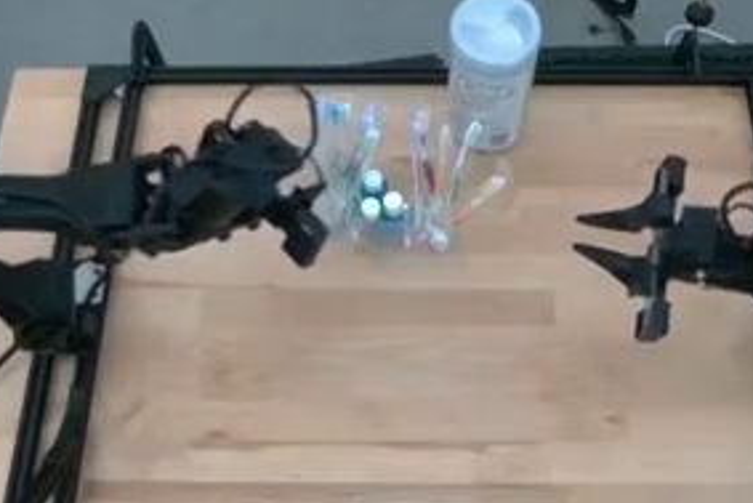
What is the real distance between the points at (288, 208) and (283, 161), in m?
0.07
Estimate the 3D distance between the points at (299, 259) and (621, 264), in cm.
31.9
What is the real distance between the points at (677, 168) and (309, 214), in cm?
36.4
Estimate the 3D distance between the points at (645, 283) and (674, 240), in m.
0.07
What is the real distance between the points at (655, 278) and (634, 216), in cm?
6.1
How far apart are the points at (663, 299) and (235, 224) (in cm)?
41.5
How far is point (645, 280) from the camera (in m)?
0.78
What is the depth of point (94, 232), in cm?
74.3
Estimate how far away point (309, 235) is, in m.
0.85
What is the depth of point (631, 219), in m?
0.82
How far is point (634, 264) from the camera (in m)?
0.79
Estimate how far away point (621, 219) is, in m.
0.82
